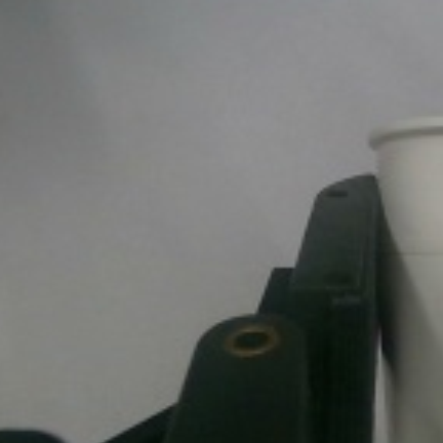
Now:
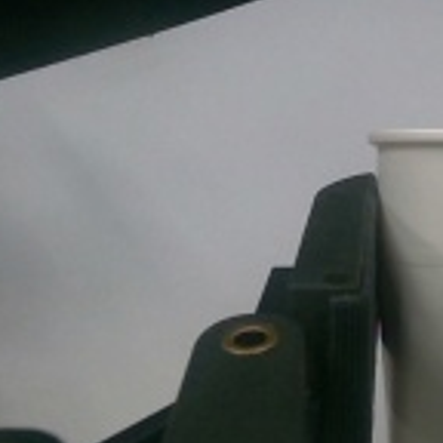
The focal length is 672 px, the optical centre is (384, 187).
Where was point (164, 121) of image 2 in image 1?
out of view
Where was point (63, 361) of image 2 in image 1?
[188, 84]
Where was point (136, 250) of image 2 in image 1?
out of view
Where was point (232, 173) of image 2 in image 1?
out of view
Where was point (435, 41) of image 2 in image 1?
out of view
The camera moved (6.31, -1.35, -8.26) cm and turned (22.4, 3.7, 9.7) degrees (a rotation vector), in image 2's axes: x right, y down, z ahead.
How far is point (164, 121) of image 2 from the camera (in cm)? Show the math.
In image 1: out of view, so can't triangulate
Depth by eye ≈ 40.6 cm
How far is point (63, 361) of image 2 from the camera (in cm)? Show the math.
In image 1: (188, 84)
Lens distortion: small
Without the rotation = (188, 84) rotated by (-22.4, -3.7, -9.7) degrees = (141, 391)
Shift in x = 141 - 63 = 78 px
Pixels from centre = 141 - 384 = -243 px
Depth = (focal length · move right - pixels from centre · move ahead) / shift = (672 · 6.31 - (-243) · (-8.26)) / 78 = (4240.32 - 2007.18) / 78 = 2233.14 / 78 = 28.6 cm
